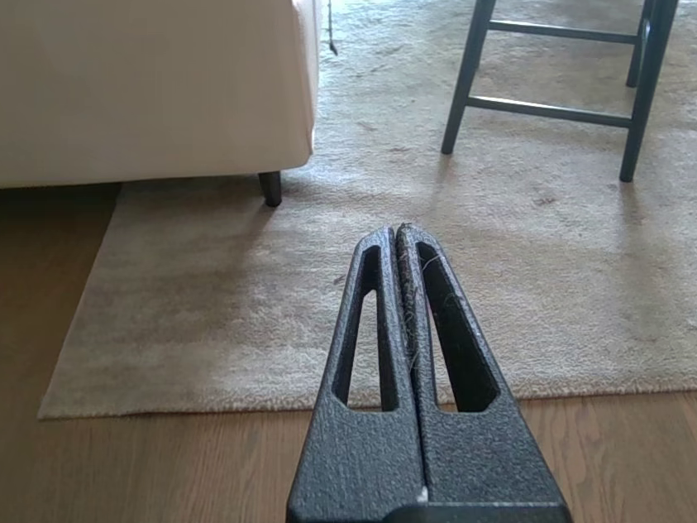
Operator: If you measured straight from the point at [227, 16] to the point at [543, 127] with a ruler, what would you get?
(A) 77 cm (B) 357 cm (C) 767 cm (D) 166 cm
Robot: (A) 77 cm
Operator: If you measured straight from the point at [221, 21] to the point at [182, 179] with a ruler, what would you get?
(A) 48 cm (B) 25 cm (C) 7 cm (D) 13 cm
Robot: (A) 48 cm
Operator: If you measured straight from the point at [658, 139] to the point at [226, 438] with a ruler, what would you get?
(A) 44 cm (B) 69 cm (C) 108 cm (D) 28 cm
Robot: (C) 108 cm
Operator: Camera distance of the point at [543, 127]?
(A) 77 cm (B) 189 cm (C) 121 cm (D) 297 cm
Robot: (C) 121 cm
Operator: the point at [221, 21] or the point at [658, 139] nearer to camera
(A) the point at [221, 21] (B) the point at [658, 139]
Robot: (A) the point at [221, 21]
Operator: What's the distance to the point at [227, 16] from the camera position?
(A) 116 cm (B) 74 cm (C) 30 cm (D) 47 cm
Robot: (B) 74 cm
